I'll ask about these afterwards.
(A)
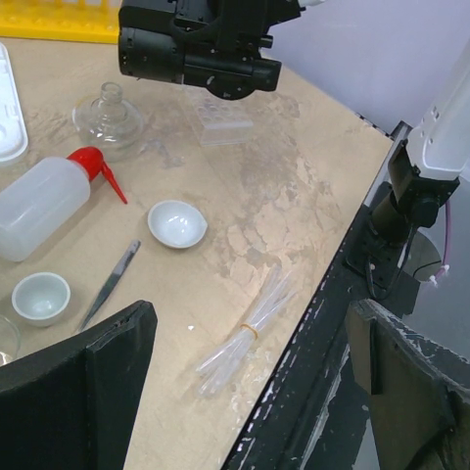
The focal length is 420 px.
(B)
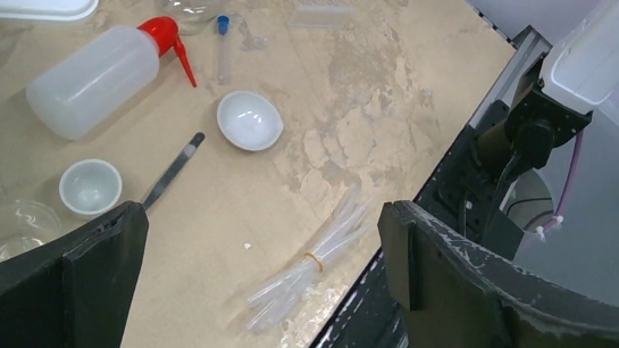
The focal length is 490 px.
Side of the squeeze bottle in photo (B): left.
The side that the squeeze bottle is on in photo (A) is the left.
